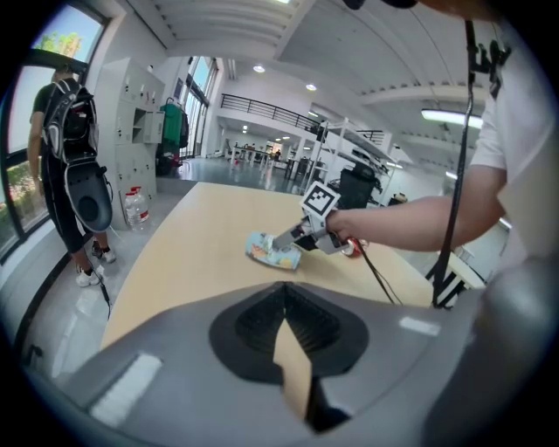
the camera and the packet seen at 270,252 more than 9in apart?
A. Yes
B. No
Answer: A
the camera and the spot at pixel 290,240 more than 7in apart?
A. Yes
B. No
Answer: A
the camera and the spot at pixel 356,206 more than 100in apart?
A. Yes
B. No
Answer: B
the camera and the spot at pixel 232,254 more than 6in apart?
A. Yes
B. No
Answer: A
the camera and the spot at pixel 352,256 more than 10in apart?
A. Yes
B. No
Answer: A
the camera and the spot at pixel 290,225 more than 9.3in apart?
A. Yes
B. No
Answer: A
